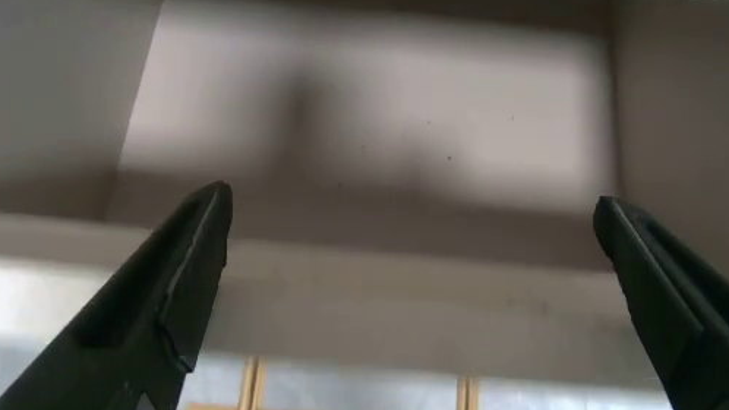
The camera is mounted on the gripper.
Quick one: depth of pixel 193,145? Tell me briefly.
Close to 33.2 centimetres.
Can you estimate how far pixel 311,198 is from pixel 535,226? Tell me briefly.
Straight line: 15.3 centimetres.
Judging from the image, how far is pixel 491,189 from pixel 271,106? Tell me briefly.
Approximately 16.4 centimetres.
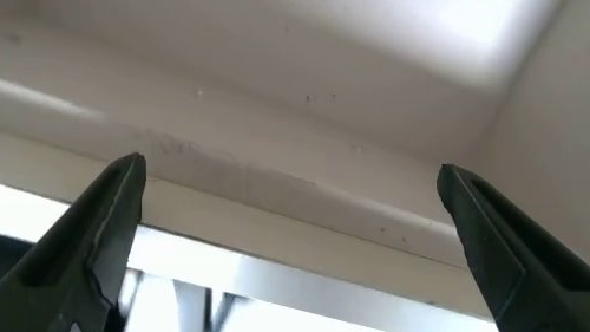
Quick one: depth of pixel 53,14? Tell me briefly.
Close to 24.4 centimetres.
Can you estimate how far pixel 399,69 is from pixel 200,25? Tell me briefly.
Straight line: 14.6 centimetres.
Judging from the image, how far is pixel 210,40 from pixel 451,14? Tell me briefly.
Approximately 16.9 centimetres.
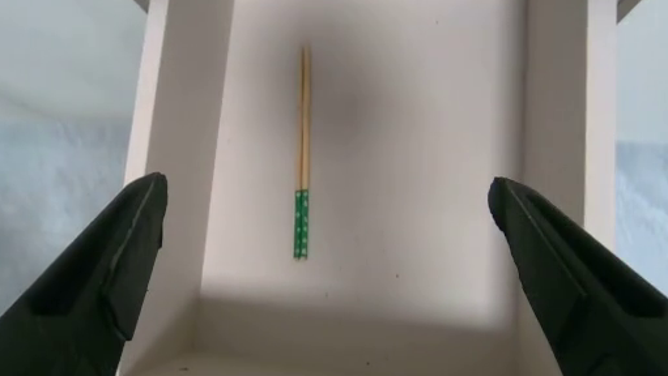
Quick one: depth of pixel 260,120? Tell me briefly.
Close to 48.4 centimetres.
Can you estimate how far pixel 1,169 is from pixel 182,92? Tell me briefly.
Straight line: 84.9 centimetres.
Judging from the image, how far is pixel 260,120 from pixel 515,135? Tell me briefly.
Approximately 27.2 centimetres.
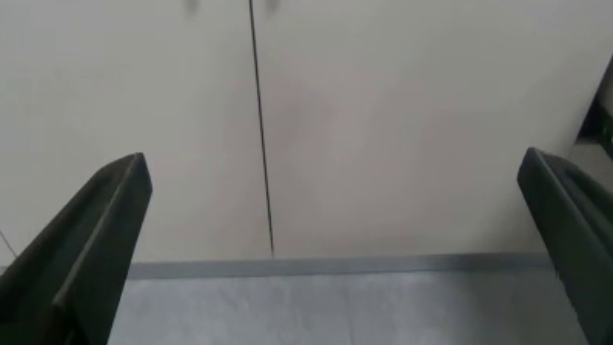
Quick one: depth of pixel 481,122? Tell me briefly.
Close to 63.6 centimetres.
Can you estimate how far pixel 385,304 is from pixel 94,66? Tell me briefly.
Straight line: 59.4 centimetres.
Judging from the image, how far is pixel 419,87 from pixel 481,122? Tell me briefly.
Approximately 10.2 centimetres.
